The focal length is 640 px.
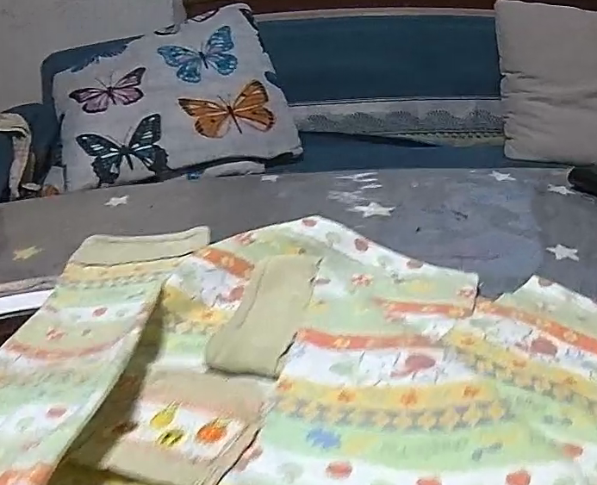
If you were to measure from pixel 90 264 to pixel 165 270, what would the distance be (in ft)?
0.210

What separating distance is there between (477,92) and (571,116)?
11.80 inches

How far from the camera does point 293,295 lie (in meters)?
0.344

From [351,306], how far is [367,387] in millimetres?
61

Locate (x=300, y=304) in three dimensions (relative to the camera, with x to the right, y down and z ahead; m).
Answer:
(0.001, 0.032, 0.335)

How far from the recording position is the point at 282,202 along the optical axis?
0.520 meters

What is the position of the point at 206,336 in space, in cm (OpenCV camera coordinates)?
(-4.9, 4.9, 33.8)

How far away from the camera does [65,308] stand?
1.291ft

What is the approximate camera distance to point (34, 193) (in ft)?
5.483

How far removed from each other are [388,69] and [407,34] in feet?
0.382

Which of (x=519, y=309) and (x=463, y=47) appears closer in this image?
(x=519, y=309)

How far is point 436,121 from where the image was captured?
1.798 meters

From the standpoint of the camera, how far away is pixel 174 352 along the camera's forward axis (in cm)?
32.7

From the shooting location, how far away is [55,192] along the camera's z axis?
159.3 cm

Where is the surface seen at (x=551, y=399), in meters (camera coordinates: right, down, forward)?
(0.109, 0.065, 0.255)

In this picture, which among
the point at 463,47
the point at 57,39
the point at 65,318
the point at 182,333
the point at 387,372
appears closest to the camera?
the point at 387,372

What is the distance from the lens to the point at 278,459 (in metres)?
0.222

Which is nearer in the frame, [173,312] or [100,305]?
[173,312]

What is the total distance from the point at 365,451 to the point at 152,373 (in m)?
0.129

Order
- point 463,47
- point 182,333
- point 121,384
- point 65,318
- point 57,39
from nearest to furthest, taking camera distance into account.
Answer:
point 121,384, point 182,333, point 65,318, point 463,47, point 57,39

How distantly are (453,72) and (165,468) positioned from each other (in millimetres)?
1719

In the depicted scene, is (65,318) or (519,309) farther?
(65,318)

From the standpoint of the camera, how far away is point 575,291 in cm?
35.6
